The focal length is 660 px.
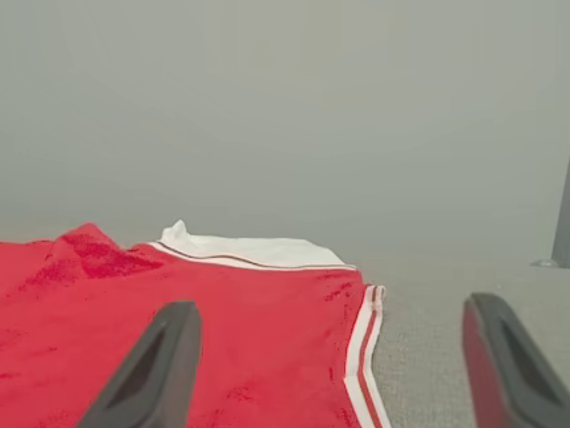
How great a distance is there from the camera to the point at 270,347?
1.215 ft

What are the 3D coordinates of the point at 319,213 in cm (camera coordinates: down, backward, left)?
(0.0, -84.2, -4.4)

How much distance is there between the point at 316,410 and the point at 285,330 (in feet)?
0.250

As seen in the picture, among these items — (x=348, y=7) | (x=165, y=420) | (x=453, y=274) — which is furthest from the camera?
(x=348, y=7)

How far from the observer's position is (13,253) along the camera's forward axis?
1.602ft

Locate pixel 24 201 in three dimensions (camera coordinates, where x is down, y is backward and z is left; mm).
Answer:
(-16, -928, 360)

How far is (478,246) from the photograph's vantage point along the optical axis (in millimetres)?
808

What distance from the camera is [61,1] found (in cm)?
82.3

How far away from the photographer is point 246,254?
1.675ft

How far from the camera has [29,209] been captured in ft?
2.998

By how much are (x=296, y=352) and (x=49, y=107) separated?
63.2 cm

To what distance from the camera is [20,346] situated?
14.80 inches

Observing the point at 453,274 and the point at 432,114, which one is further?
the point at 432,114

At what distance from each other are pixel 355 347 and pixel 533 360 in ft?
0.944

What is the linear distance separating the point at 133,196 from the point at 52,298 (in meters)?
0.469

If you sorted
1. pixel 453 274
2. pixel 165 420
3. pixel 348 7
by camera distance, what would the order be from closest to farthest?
1. pixel 165 420
2. pixel 453 274
3. pixel 348 7

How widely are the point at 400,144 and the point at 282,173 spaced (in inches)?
6.03

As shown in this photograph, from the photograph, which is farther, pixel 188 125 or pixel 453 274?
pixel 188 125

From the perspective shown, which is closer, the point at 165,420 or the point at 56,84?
the point at 165,420

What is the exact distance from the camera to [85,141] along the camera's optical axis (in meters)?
0.878

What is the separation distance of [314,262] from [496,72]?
38.5 centimetres

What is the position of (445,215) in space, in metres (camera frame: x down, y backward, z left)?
(0.003, -0.808, -0.201)

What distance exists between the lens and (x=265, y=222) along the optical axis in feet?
2.825
